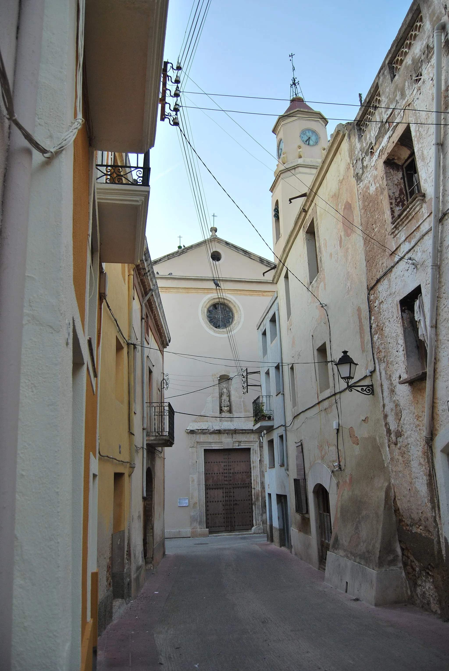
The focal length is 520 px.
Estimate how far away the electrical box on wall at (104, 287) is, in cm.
741.4
